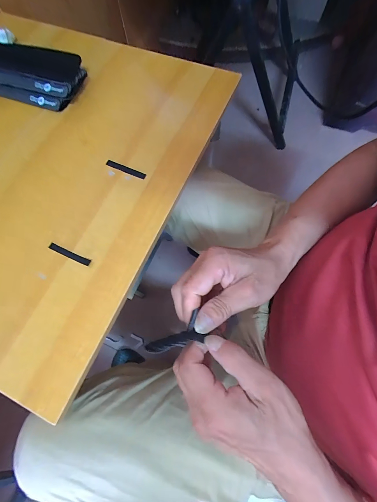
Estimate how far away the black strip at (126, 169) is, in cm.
37.7
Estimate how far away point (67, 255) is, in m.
0.334
